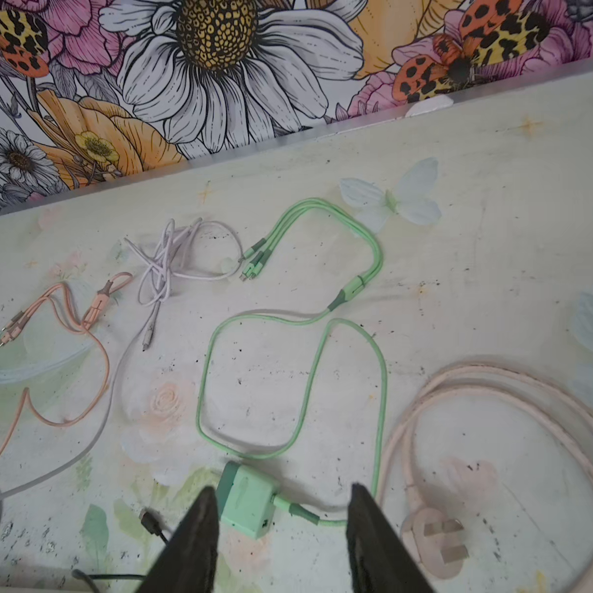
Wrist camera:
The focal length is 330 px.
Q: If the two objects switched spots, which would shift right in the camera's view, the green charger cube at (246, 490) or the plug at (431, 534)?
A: the green charger cube
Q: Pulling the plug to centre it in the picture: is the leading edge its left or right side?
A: left
